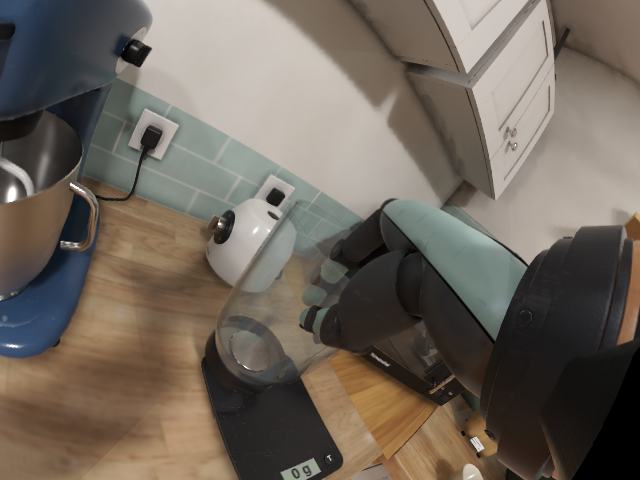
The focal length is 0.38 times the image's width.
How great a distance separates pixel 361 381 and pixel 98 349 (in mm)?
501

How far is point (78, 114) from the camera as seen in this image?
0.534ft

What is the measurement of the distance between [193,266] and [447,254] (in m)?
0.459

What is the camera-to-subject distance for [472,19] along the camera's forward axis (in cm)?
26.4

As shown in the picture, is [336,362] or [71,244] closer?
[71,244]

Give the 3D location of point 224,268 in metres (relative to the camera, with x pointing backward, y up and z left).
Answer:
(-0.434, -0.054, 0.182)

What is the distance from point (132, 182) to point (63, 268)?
29.9 cm

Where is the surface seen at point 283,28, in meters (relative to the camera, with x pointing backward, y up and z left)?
(-0.351, 0.424, 0.073)

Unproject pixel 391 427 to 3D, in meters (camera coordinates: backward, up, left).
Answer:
(-0.394, -0.402, -0.153)

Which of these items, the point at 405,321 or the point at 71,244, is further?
the point at 71,244

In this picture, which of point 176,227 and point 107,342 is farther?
point 176,227

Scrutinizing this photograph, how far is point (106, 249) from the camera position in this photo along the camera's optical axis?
287mm

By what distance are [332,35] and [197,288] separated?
58.8 cm

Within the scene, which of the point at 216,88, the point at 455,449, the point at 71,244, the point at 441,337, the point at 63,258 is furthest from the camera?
the point at 455,449

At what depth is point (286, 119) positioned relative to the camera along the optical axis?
1.628ft

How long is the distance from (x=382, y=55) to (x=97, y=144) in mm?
683

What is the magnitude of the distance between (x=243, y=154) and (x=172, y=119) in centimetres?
18.2

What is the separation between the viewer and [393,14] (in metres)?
0.318

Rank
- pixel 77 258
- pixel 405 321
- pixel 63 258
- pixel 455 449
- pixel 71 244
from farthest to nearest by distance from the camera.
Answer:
pixel 455 449 > pixel 77 258 > pixel 63 258 > pixel 71 244 > pixel 405 321

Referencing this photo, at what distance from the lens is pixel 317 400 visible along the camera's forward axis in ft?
1.180

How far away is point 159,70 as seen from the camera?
0.302 metres

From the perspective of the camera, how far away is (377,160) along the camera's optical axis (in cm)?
69.3

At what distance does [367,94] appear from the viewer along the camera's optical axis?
0.532 m
